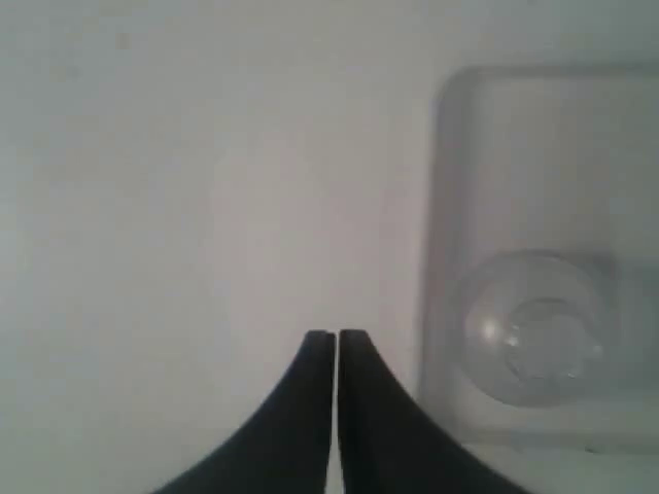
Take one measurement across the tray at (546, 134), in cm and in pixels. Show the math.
Physical size ~ 22.8 cm
Edge pixels: (538, 65), (538, 446)
Apparent size = 446 - 65 = 381 px
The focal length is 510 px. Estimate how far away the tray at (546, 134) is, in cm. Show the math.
Distance from the camera = focal length * physical size / apparent size = 510 * 22.8 / 381 = 30.5 cm
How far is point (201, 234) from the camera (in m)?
0.350
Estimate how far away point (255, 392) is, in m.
0.338
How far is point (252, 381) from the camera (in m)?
0.339
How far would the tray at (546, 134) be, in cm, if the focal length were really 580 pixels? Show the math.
Distance from the camera = focal length * physical size / apparent size = 580 * 22.8 / 381 = 34.7 cm
